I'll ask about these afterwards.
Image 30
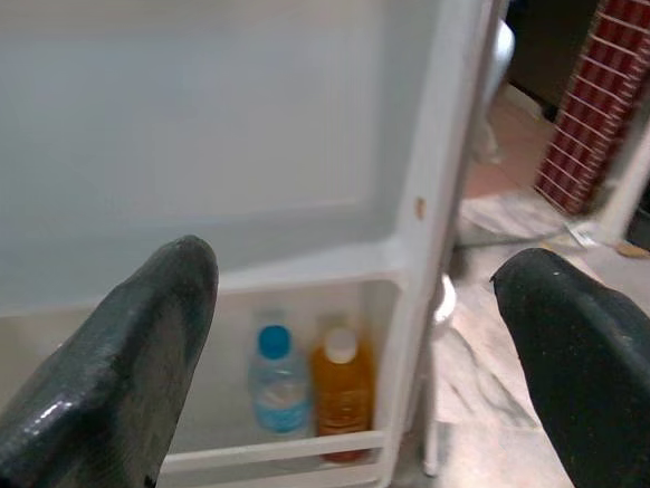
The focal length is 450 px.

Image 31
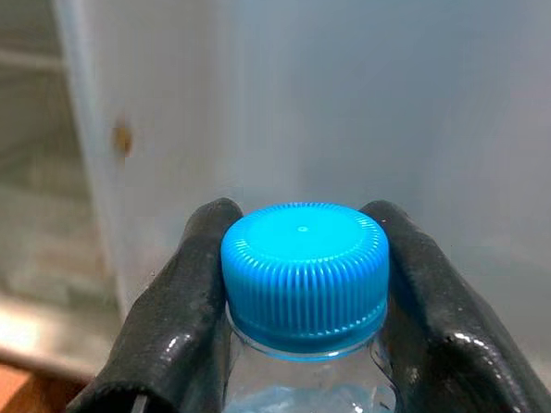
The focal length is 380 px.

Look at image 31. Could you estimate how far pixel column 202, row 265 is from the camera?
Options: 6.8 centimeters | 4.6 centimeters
6.8 centimeters
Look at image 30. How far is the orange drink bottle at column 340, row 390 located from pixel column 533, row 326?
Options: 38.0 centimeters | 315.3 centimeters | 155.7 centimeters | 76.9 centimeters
38.0 centimeters
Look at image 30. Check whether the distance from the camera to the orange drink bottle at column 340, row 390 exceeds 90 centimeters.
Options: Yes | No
No
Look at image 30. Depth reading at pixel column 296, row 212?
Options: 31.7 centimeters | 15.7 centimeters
31.7 centimeters
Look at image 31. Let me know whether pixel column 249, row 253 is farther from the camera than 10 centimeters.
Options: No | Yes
No
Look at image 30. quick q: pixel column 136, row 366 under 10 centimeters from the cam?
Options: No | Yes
Yes
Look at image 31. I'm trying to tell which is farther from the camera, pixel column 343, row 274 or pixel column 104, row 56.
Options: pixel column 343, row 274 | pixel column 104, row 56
pixel column 104, row 56
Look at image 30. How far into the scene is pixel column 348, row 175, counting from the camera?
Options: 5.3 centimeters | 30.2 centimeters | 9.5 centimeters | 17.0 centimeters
30.2 centimeters
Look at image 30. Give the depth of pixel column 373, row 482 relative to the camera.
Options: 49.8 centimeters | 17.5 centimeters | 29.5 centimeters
49.8 centimeters
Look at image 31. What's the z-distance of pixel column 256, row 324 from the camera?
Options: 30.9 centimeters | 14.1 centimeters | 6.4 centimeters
6.4 centimeters
